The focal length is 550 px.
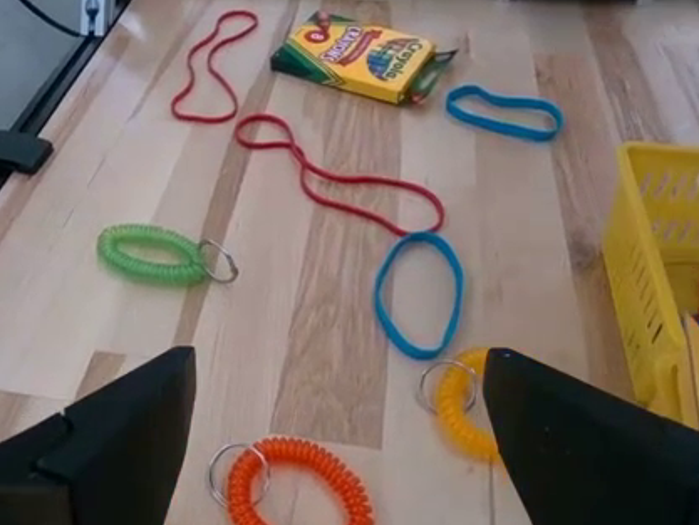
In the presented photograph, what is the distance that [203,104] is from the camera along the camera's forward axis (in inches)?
14.12

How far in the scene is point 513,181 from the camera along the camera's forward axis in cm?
32.4

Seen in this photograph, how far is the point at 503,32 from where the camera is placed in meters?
0.427

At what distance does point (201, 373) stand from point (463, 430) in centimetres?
11.3

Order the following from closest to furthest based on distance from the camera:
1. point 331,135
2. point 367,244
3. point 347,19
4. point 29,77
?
point 367,244 < point 331,135 < point 347,19 < point 29,77

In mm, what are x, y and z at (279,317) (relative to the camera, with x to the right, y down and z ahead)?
(-34, 26, 257)

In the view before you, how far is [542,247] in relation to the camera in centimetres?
29.4

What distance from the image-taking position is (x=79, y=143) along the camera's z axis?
0.329 metres

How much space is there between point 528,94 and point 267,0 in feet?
0.739

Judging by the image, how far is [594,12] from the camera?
1.477 feet

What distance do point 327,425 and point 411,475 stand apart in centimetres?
3.8

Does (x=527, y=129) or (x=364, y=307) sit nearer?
(x=364, y=307)

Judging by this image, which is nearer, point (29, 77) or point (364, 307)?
point (364, 307)

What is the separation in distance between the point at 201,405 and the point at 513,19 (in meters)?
0.377

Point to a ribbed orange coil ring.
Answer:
(289, 497)

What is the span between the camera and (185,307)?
257 millimetres

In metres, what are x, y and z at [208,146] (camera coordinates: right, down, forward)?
(-0.088, -0.072, 0.332)

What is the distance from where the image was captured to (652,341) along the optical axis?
21.2cm
